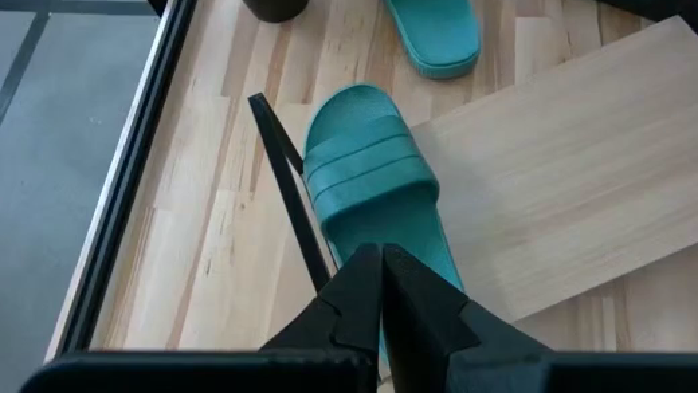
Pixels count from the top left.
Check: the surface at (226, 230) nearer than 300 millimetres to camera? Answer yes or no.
no

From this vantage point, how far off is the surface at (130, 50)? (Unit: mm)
1727

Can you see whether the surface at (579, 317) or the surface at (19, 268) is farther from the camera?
surface at (19, 268)

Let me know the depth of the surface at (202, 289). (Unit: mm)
441

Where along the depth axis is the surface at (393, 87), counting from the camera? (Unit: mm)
494

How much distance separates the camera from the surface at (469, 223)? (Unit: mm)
385

